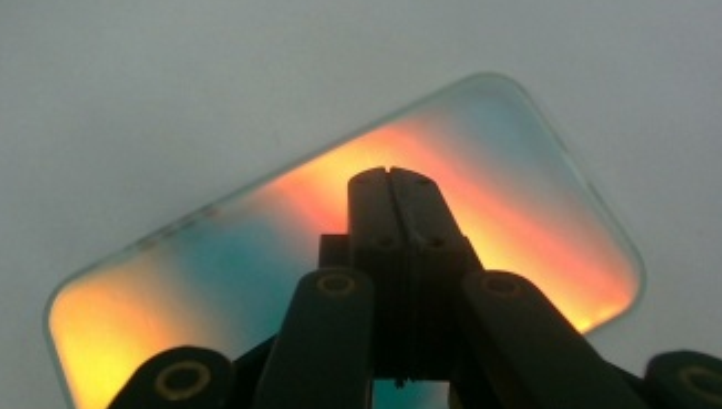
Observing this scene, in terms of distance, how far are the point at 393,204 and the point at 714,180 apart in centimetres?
10.3

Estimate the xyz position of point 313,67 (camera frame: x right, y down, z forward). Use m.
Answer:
(-0.015, -0.043, 0.149)

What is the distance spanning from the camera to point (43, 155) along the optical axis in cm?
14.7

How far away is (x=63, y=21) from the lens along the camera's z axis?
0.516 ft

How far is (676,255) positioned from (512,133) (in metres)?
0.054

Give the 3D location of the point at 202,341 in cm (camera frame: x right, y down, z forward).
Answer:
(-4.4, 3.8, 13.3)

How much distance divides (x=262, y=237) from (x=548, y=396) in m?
0.099

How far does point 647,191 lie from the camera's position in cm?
13.7

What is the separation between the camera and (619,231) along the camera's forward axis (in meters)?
0.134

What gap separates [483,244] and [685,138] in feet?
0.217

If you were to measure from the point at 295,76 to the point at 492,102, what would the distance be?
6.1cm

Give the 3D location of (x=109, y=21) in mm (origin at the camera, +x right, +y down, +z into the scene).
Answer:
(-85, -62, 157)

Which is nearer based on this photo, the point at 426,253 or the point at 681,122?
the point at 426,253

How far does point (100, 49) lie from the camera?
0.154 meters

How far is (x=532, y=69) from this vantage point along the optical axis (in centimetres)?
14.6

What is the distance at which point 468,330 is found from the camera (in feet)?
0.229

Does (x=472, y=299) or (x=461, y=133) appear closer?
(x=472, y=299)

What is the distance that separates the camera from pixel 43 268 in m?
0.140

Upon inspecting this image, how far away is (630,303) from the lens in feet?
0.427

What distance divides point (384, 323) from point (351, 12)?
111mm

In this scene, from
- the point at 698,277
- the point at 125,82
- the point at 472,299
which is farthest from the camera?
the point at 125,82

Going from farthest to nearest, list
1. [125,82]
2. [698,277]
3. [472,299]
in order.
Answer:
[125,82] > [698,277] > [472,299]
